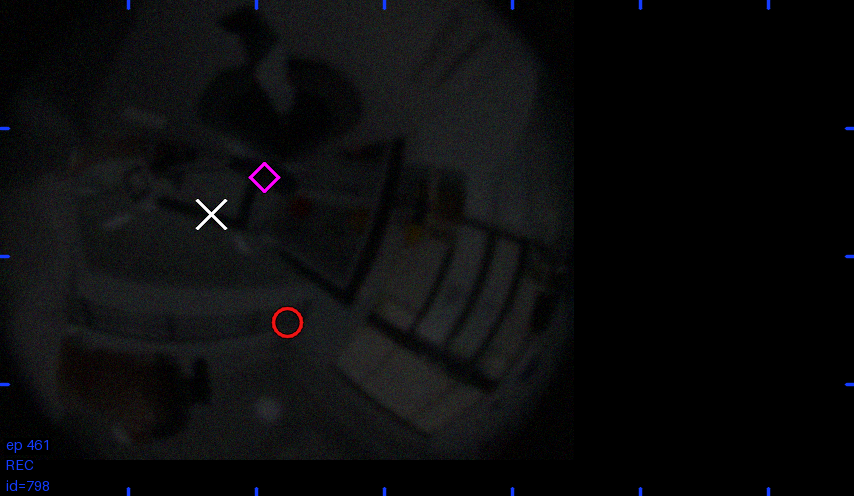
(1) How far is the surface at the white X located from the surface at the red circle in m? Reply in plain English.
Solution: That's roughly 3.44 meters.
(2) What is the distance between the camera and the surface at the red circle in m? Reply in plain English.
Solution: I'd say 2.93 meters.
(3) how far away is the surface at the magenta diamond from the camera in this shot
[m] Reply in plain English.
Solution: Roughly 0.21 meters from the viewpoint.
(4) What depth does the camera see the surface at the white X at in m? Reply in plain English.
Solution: 0.43 meters.
